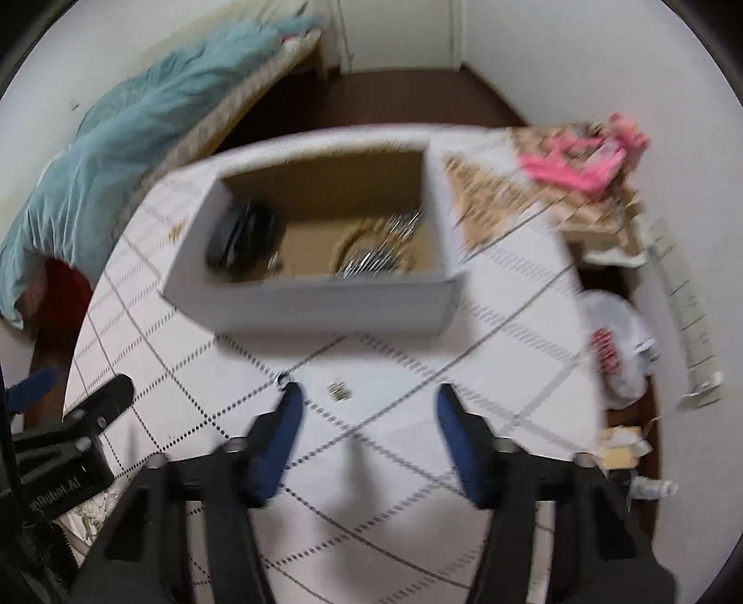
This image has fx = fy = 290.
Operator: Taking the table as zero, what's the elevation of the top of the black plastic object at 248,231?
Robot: 5 cm
